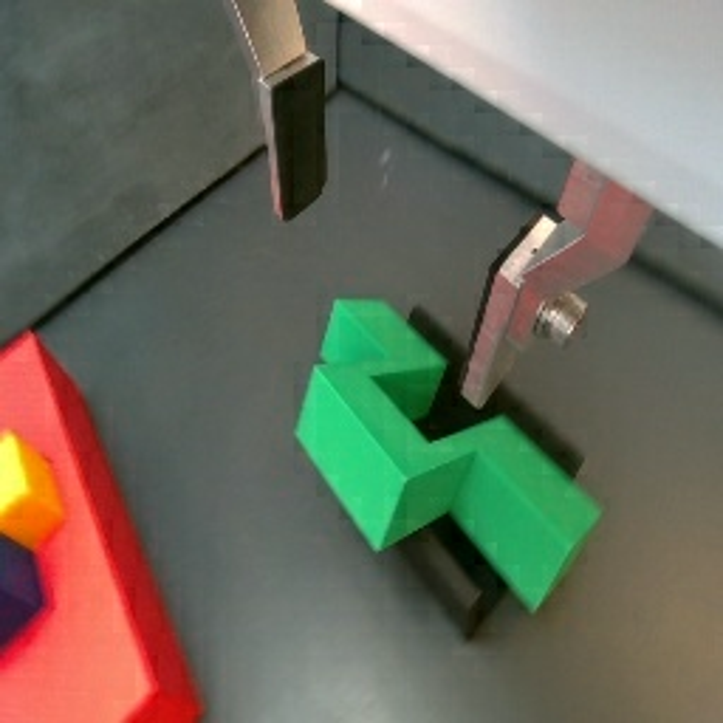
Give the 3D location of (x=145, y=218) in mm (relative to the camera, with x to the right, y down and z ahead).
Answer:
(-204, -108, 432)

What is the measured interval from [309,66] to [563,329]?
10.1cm

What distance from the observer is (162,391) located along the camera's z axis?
342 millimetres

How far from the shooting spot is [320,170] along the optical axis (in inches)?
6.57

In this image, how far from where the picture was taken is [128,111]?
424 mm

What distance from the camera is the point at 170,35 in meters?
0.436

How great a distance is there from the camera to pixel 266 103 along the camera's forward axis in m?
0.143

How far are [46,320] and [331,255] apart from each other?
273 mm

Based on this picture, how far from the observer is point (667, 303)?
0.978ft

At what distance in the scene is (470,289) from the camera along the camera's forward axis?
335 mm

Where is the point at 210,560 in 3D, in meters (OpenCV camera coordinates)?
(-0.087, 0.090, 0.270)

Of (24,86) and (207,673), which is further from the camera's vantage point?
(24,86)

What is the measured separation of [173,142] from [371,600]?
0.380m

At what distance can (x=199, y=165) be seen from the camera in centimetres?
45.0

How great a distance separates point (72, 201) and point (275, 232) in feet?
0.628

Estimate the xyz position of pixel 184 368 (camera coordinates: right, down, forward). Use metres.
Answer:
(-0.133, 0.002, 0.349)

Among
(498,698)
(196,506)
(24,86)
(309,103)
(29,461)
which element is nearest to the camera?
(309,103)

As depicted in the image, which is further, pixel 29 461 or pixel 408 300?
pixel 408 300

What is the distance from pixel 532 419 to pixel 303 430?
0.399 ft

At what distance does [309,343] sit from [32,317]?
10.46 inches

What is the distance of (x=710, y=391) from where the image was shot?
10.40 inches

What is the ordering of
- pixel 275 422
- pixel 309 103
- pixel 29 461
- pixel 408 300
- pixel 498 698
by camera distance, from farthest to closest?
pixel 408 300 → pixel 275 422 → pixel 29 461 → pixel 498 698 → pixel 309 103

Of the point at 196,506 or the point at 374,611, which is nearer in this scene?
the point at 374,611
